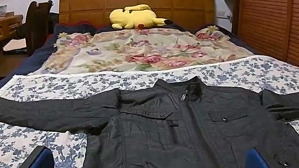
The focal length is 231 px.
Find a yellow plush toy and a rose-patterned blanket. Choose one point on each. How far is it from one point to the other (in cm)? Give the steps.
Yellow plush toy: at (134, 17), depth ≈ 176.4 cm
Rose-patterned blanket: at (140, 51), depth ≈ 135.3 cm
Gap in the image plane ≈ 34.1 cm
Depth gap = 176.4 - 135.3 = 41.1 cm
Distance = √(gap in the image plane² + depth gap²) = √(34.1² + 41.1²) = 53.4 cm
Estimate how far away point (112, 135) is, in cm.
43.4
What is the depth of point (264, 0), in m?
1.342
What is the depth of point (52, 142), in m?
0.455
